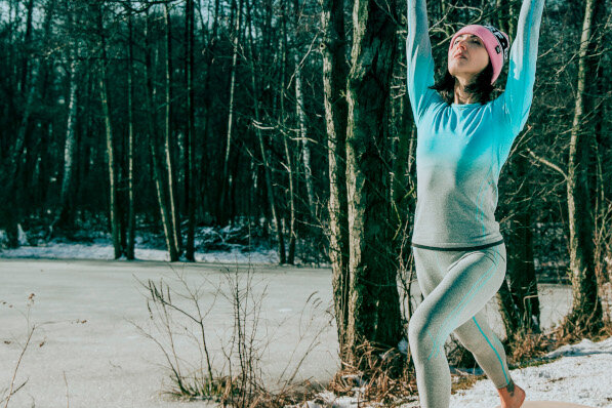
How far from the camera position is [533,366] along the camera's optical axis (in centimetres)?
528

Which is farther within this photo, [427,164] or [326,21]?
[326,21]

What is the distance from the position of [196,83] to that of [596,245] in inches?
940

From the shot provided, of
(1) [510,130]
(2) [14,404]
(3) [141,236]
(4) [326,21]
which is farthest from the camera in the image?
(3) [141,236]

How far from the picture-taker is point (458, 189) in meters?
2.72

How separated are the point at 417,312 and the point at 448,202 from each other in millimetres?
464

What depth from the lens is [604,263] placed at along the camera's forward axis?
303 inches

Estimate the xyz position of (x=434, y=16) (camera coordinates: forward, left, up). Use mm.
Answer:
(5615, -1068, 1553)

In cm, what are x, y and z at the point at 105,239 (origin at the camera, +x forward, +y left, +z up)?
(2512, 731, -130)

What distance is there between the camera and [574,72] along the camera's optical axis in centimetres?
794

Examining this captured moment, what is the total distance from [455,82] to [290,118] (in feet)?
13.4

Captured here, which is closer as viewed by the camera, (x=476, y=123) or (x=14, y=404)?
(x=476, y=123)

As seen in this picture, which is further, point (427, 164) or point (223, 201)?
point (223, 201)

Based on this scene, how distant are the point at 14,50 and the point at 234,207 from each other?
43.5ft

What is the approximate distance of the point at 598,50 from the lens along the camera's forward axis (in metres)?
5.85

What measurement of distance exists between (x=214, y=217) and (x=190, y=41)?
9177 millimetres

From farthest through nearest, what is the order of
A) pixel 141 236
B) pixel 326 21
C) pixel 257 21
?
1. pixel 141 236
2. pixel 257 21
3. pixel 326 21

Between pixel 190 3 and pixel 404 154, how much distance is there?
11.9 m

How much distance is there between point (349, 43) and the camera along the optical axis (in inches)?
285

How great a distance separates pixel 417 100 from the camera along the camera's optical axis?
120 inches

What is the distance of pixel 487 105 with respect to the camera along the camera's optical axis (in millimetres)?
2771

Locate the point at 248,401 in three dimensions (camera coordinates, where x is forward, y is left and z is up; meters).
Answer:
(4.19, 0.35, -1.22)

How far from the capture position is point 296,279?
1308 centimetres
